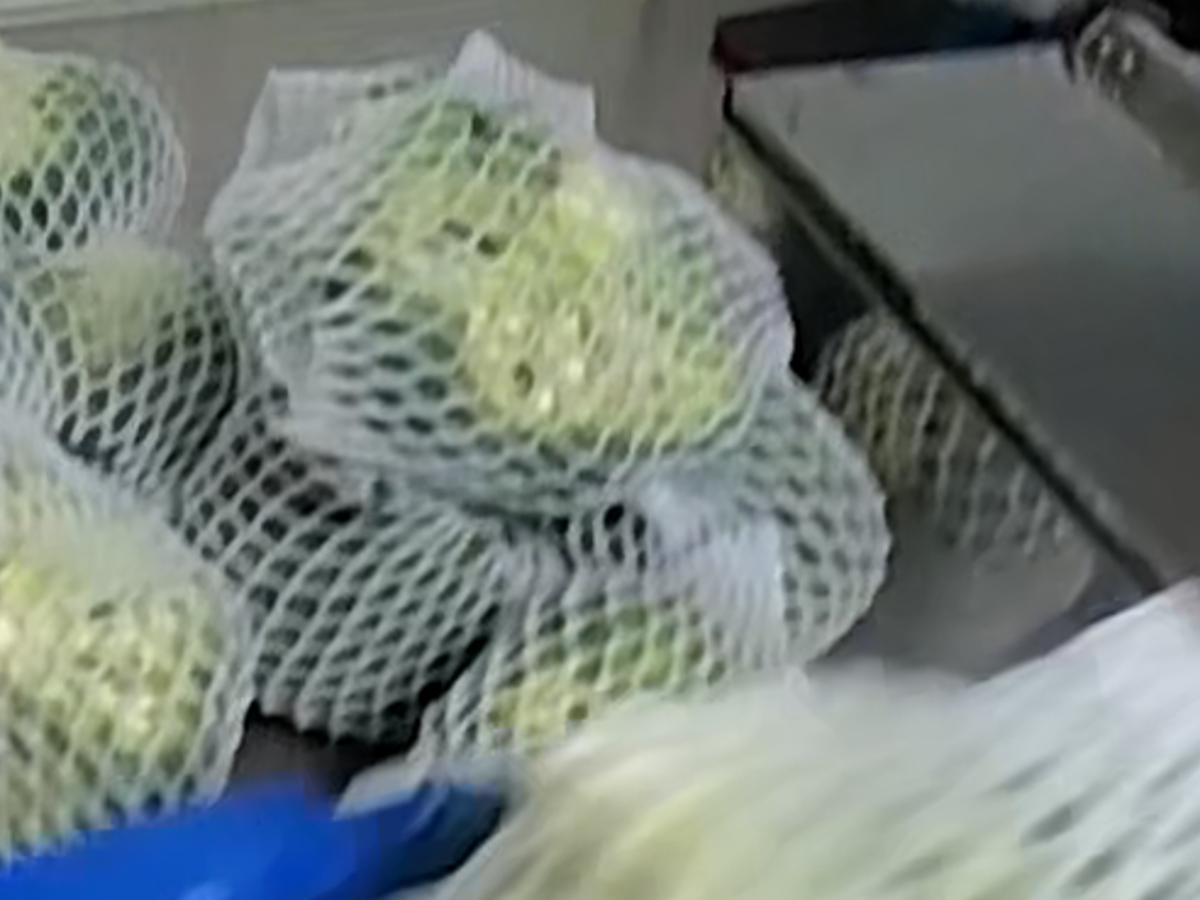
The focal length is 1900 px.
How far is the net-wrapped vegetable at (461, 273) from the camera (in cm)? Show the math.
Opposite edges: (214, 266), (774, 266)
Actual span ≈ 18.0 cm
Apparent span = 774 − 214 = 560 px
Depth = focal length × actual span / apparent span = 1900 × 18.0 / 560 = 61.1 cm
